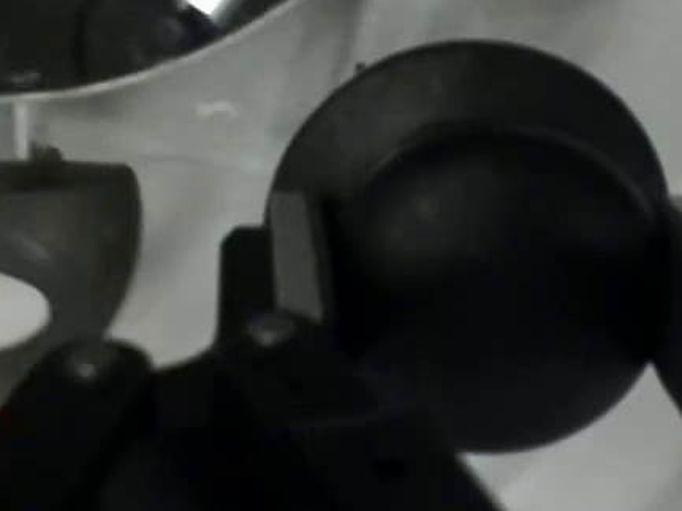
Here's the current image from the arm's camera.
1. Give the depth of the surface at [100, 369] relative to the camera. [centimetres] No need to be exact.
Approx. 12 centimetres.
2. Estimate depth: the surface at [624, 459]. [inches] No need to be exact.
Approx. 16 inches.
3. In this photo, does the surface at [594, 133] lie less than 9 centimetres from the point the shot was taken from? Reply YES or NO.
NO.
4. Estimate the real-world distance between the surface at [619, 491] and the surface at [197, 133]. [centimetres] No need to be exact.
Approx. 19 centimetres.
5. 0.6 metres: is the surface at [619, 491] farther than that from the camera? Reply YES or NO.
NO.
